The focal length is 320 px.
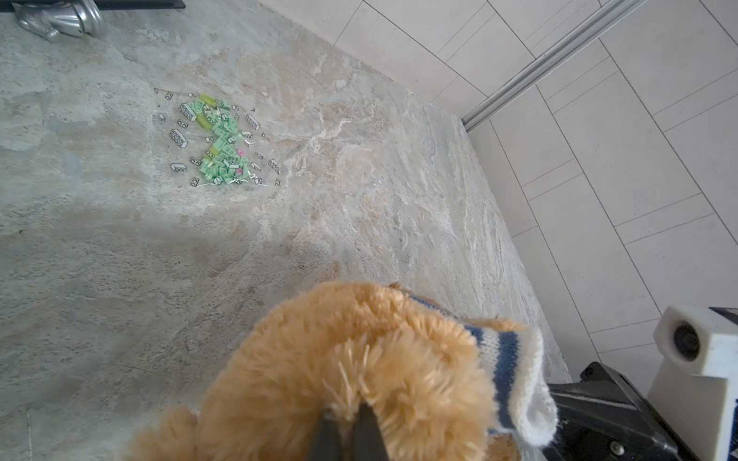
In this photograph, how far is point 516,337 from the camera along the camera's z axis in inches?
6.95

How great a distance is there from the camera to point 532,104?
80.5 cm

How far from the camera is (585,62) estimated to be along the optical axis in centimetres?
73.7

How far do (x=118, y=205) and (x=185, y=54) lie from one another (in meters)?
0.184

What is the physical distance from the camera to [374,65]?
65.1 cm

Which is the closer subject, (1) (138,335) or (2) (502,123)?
(1) (138,335)

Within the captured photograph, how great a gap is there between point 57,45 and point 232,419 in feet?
1.054

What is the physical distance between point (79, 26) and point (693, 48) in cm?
91.7

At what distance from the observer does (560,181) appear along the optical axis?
75.6cm

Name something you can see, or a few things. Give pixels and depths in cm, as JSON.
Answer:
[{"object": "silver knight", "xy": [60, 23], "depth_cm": 23.2}]

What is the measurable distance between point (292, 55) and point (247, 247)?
0.304m

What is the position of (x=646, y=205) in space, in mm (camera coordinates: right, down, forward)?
(534, -46, 658)

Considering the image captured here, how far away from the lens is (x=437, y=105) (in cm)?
81.9

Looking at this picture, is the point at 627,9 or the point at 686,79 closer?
the point at 686,79

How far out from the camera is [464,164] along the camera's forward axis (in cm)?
73.9

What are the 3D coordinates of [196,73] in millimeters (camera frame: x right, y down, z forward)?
(-183, -154, 321)

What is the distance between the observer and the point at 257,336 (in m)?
0.101

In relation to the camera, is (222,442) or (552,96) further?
(552,96)
